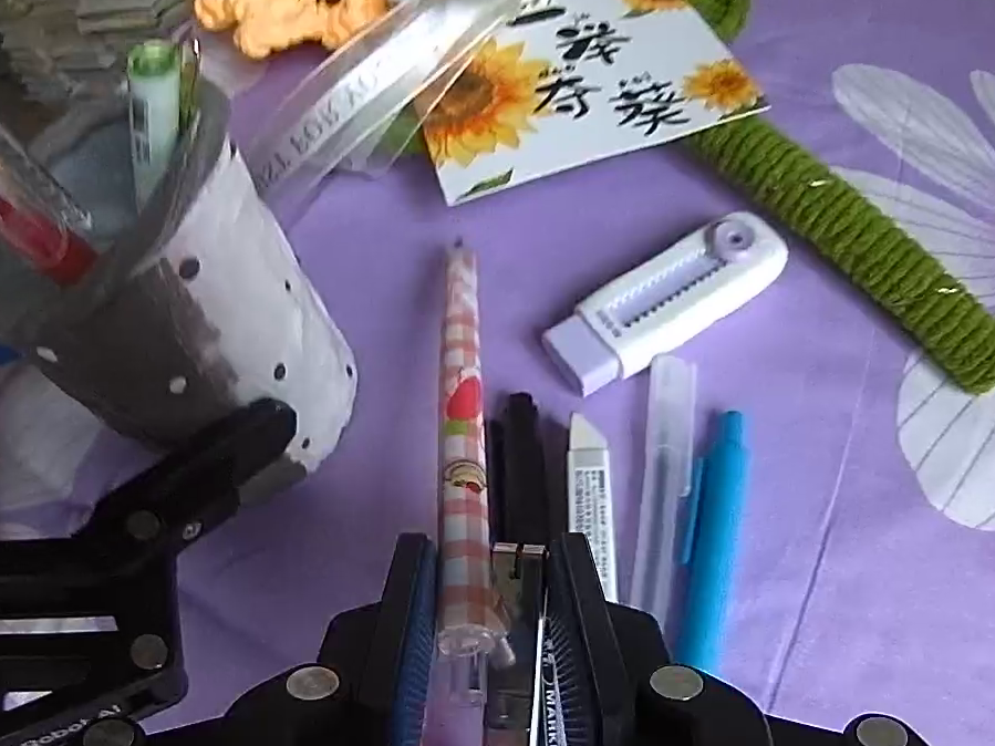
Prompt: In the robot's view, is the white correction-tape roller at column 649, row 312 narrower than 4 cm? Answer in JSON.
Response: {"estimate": true}

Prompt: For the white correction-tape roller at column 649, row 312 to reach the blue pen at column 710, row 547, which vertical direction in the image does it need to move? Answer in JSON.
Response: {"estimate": "down"}

